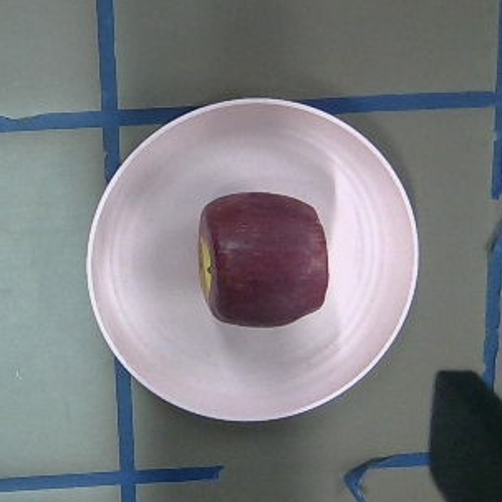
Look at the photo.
the plate near <221, 371> physical width = 7.7 inches
